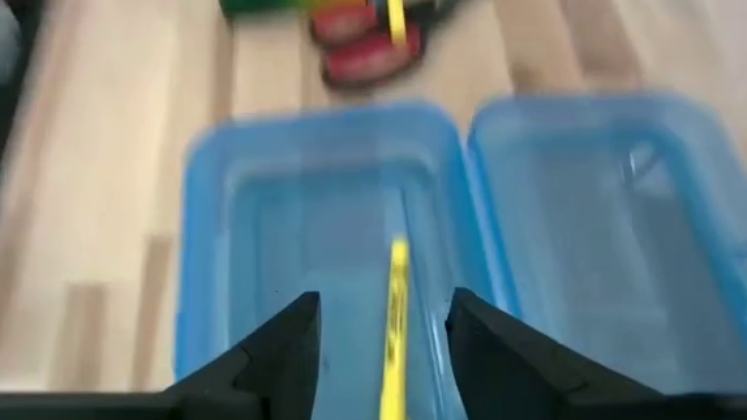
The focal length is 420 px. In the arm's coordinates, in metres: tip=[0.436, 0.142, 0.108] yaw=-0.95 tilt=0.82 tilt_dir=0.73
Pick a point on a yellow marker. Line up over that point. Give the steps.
Yellow marker: at (394, 342)
Where the gripper would land: (391, 368)
Error right in the picture ≈ 0.003 m
Error up in the picture ≈ 0.013 m
Picture right, in the arm's axes = (cos(yaw), sin(yaw)) = (cos(-0.95), sin(-0.95)) = (0.582, -0.813)
Picture up, in the arm's axes = (-sin(yaw), cos(yaw)) = (0.813, 0.582)
Move = error right × picture right + error up × picture up = 0.003 × (0.582, -0.813) + 0.013 × (0.813, 0.582) = (0.012, 0.005) m
New position = tip + move = (0.436, 0.142) + (0.012, 0.005) = (0.448, 0.147) m
Length of the move = √(0.012² + 0.005²) = 0.013 m
Already lined up (within 0.02 m)? 0.013 < 0.02, so yes
